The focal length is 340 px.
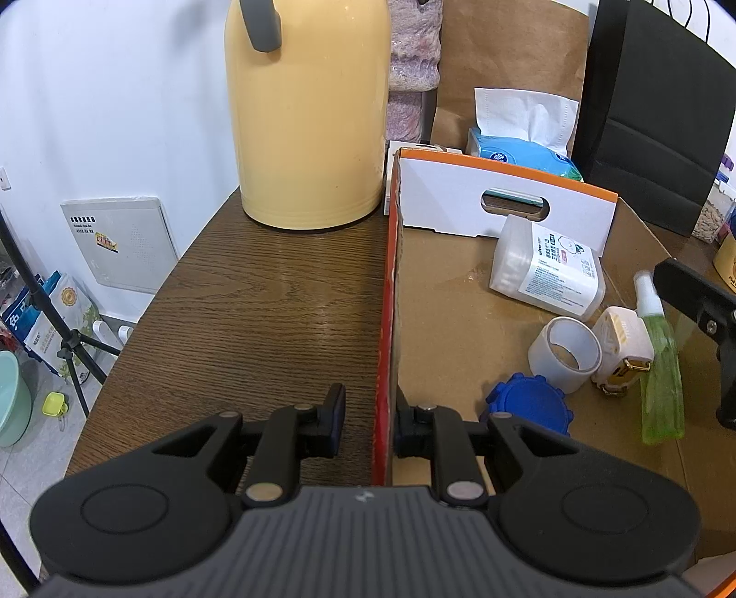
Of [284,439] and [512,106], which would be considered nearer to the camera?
[284,439]

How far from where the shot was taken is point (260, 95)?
0.678 feet

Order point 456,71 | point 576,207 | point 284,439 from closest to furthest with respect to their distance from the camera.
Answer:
1. point 284,439
2. point 576,207
3. point 456,71

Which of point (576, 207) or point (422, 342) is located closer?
point (422, 342)

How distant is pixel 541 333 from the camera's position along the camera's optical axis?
19.7 cm

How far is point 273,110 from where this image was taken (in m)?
0.21

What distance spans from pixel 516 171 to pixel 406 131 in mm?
199

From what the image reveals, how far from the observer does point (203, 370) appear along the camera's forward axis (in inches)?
7.71

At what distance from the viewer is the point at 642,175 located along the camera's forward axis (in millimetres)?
350

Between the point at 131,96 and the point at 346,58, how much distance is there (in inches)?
23.34

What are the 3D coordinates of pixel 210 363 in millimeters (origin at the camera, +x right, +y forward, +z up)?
(-100, 200, -37)

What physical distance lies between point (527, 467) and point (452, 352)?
15.4 centimetres

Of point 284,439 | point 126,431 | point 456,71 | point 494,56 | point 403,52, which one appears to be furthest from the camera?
point 456,71

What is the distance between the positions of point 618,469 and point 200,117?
2.315ft

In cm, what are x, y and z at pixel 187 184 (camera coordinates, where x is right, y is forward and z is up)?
(-38.2, 62.5, 25.9)

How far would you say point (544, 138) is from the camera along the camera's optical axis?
0.34m

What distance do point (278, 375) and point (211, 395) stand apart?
4.3 cm

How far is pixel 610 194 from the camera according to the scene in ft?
0.83

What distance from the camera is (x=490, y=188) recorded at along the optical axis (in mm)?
274

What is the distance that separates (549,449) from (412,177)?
0.798 ft

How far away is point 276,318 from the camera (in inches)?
8.98

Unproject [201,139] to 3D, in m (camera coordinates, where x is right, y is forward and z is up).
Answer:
(-0.321, 0.549, 0.322)

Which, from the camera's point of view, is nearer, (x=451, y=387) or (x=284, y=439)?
(x=284, y=439)
